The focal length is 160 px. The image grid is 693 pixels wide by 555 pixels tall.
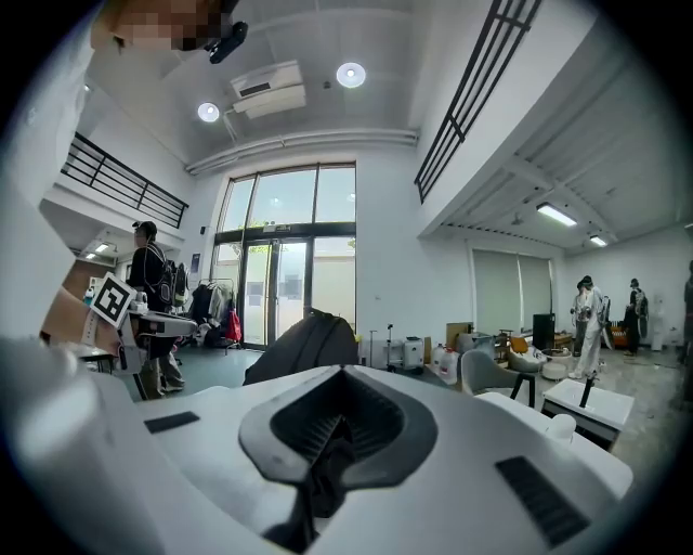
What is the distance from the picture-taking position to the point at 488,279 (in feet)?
8.794

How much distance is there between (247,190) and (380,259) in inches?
146.99

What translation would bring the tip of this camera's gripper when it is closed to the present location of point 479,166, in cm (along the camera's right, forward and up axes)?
(126.3, 98.4, 113.8)

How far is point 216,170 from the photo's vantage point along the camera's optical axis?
10.588 ft

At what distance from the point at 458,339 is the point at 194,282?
18.126ft

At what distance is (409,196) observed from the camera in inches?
116.25

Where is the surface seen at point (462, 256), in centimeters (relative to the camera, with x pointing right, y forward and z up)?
(225.5, 274.0, 47.8)

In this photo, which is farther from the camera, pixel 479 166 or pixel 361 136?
pixel 361 136

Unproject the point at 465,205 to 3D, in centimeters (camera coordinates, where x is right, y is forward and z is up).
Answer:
(184.6, 206.7, 117.6)

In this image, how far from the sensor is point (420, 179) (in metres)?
2.807

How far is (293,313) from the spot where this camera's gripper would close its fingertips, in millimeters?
3198

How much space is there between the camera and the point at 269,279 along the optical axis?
10.400 ft

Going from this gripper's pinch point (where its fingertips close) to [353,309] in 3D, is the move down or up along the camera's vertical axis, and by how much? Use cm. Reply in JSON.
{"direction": "down", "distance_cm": 48.4}

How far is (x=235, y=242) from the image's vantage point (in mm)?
3217

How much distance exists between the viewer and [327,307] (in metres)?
3.077

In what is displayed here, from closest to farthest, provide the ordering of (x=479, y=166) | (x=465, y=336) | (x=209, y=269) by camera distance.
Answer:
(x=479, y=166) → (x=465, y=336) → (x=209, y=269)

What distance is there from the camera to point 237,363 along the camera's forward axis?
85.88 inches

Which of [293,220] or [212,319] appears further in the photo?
[293,220]

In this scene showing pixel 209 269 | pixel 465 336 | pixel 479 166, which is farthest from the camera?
pixel 209 269

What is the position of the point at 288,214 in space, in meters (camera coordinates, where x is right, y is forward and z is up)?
(-1.263, 3.311, 1.468)

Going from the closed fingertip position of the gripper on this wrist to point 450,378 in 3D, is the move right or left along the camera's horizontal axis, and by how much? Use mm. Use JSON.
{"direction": "right", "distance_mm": 1433}

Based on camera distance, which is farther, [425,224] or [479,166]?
[425,224]

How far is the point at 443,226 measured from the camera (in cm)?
281.9

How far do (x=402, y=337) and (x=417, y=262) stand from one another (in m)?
1.356

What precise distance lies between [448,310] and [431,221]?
1604 millimetres

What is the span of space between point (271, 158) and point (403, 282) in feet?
13.441

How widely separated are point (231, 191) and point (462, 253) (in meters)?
5.698
